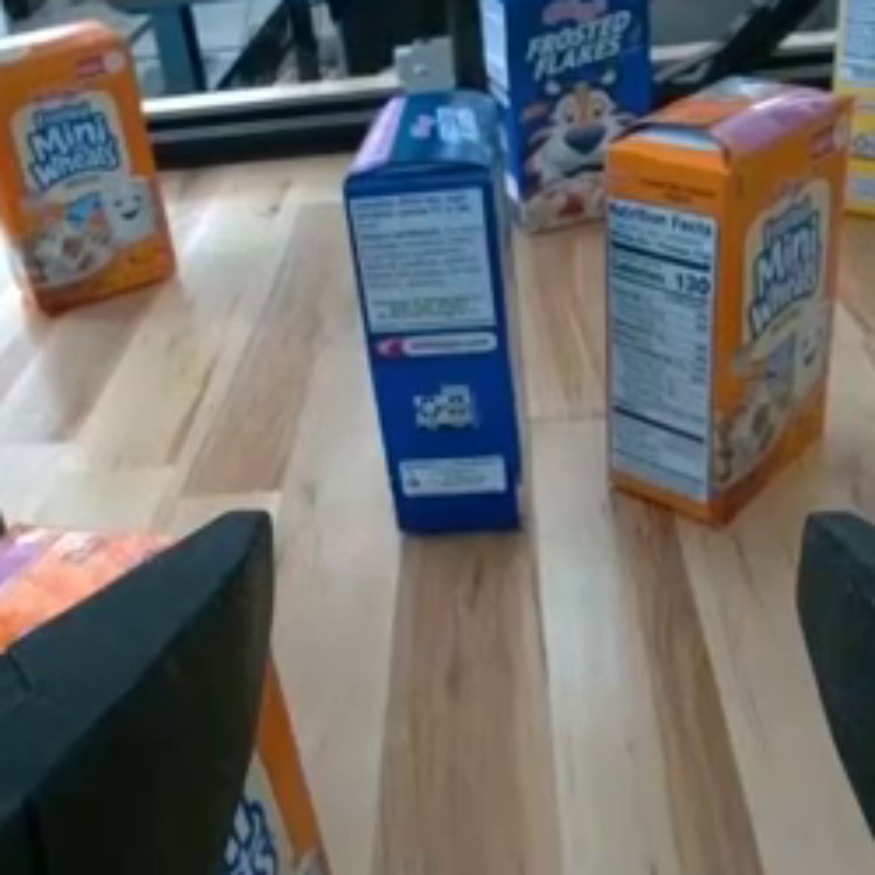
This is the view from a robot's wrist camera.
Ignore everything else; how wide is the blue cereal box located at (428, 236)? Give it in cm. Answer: Around 4.2 centimetres.
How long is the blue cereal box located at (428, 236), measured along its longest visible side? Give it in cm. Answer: Around 13.7 centimetres.
